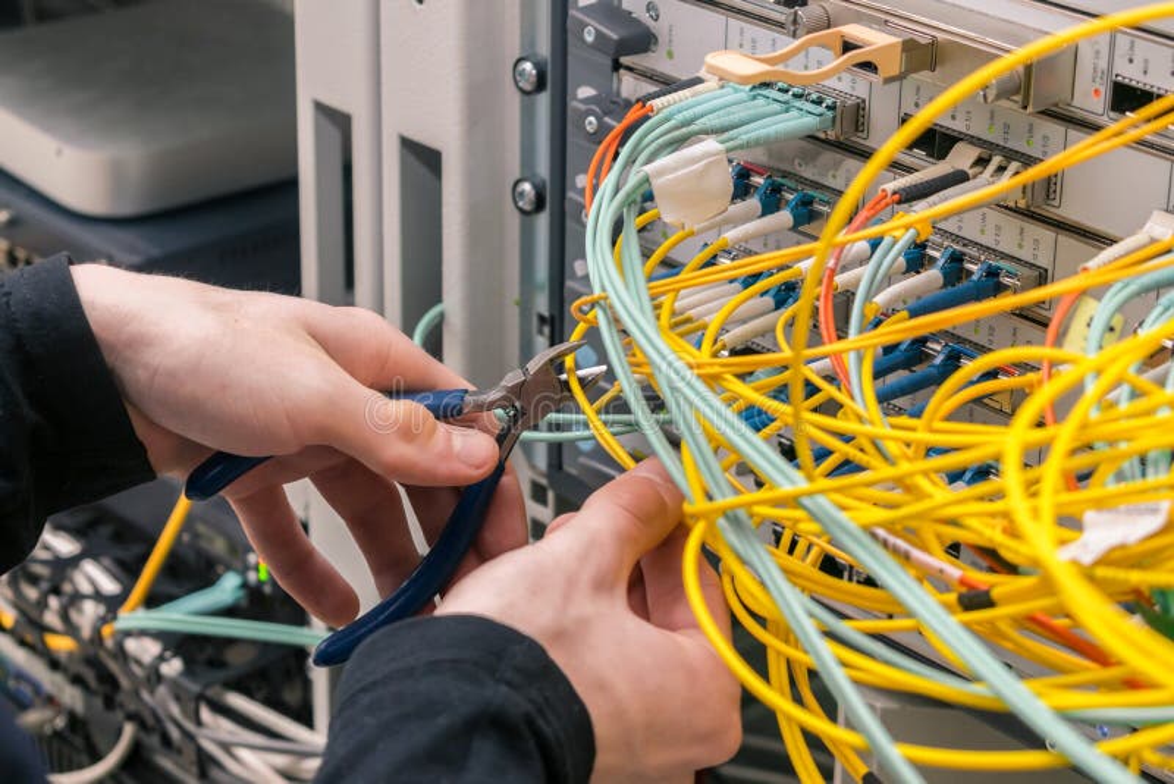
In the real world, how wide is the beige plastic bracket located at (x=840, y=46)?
approx. 0.7 inches

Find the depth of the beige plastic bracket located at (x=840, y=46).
approx. 33.8 inches

